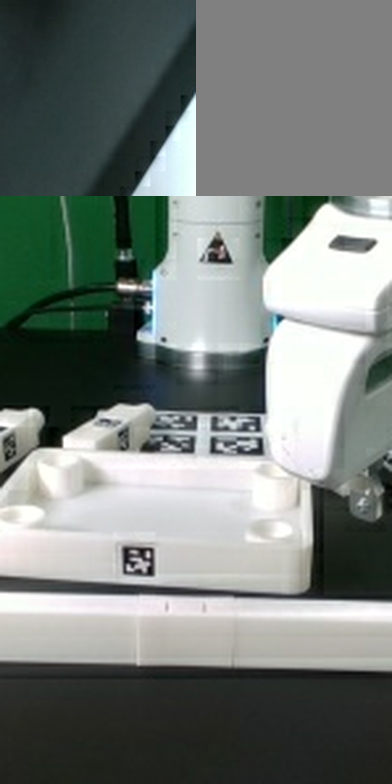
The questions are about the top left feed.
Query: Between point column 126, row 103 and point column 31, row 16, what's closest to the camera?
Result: point column 31, row 16
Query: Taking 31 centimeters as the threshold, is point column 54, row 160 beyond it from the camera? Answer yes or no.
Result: no
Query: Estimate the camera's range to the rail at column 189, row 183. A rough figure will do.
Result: approx. 14 centimeters
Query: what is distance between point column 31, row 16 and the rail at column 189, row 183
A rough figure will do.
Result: approx. 8 centimeters
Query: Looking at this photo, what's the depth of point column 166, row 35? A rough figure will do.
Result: approx. 16 centimeters
